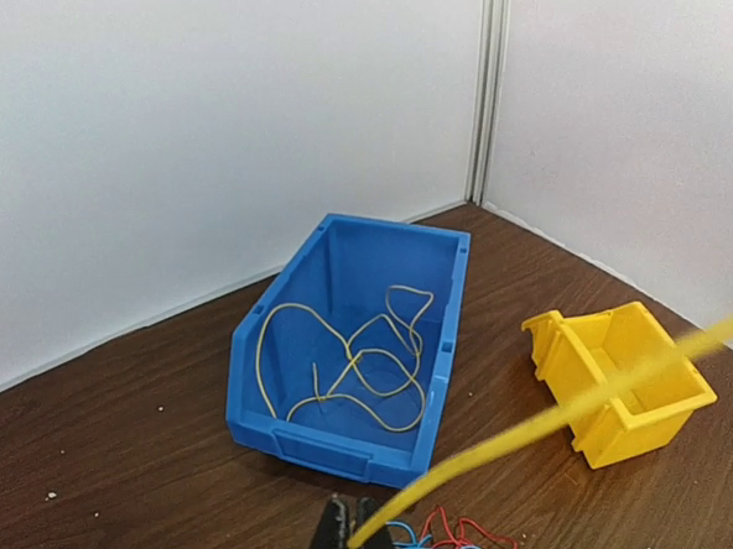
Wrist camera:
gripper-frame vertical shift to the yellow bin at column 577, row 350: down by 0.081 m
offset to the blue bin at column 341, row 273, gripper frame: left by 0.012 m, then down by 0.076 m, then forward by 0.372 m
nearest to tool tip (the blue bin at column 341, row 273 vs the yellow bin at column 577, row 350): yellow bin
